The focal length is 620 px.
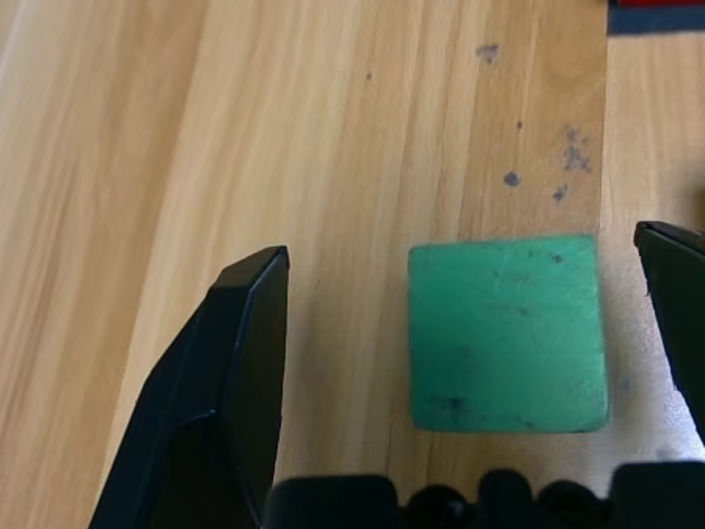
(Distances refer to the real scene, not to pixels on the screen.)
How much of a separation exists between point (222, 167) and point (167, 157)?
0.076 ft

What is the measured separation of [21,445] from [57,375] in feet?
0.08

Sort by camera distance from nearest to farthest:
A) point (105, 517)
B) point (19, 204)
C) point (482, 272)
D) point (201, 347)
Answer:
point (105, 517)
point (201, 347)
point (482, 272)
point (19, 204)

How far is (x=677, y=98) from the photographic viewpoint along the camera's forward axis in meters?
0.18

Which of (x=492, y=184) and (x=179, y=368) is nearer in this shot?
(x=179, y=368)

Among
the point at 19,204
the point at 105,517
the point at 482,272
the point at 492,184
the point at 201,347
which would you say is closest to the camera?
the point at 105,517

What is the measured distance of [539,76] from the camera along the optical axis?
194 millimetres

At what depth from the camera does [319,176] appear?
209 millimetres

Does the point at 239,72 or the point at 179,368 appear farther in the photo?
the point at 239,72

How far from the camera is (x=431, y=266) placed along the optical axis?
0.15 m

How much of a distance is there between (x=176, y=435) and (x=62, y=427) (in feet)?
0.50

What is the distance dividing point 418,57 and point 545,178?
62 mm

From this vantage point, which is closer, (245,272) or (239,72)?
(245,272)

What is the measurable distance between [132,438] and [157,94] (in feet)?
0.61

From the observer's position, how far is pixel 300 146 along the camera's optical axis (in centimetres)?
21.4

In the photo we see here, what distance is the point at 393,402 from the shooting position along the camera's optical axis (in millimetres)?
182

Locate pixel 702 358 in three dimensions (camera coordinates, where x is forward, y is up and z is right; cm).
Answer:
(10.1, -1.6, 5.8)

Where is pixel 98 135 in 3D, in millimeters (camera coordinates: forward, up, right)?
(240, 49, -97)

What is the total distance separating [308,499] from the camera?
0.205 ft

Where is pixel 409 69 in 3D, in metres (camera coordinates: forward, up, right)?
(0.209, 0.067, 0.019)

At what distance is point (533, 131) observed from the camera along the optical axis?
190 millimetres

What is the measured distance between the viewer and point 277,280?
0.12 meters

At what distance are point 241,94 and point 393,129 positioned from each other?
0.200 feet
